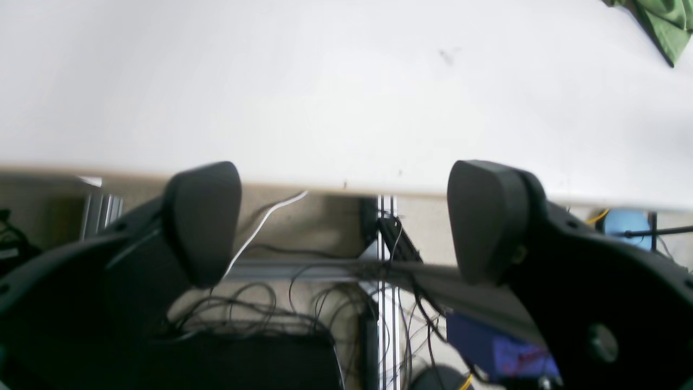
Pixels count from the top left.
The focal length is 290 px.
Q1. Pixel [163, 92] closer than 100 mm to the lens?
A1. no

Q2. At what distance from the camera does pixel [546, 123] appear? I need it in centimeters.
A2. Roughly 21.5 cm.

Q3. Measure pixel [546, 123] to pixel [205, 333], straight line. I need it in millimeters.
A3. Close to 917 mm.

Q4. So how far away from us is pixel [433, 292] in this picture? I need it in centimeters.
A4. It's about 47.7 cm away.

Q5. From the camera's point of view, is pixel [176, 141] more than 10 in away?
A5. no

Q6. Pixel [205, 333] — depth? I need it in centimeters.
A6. 81.0 cm or so.

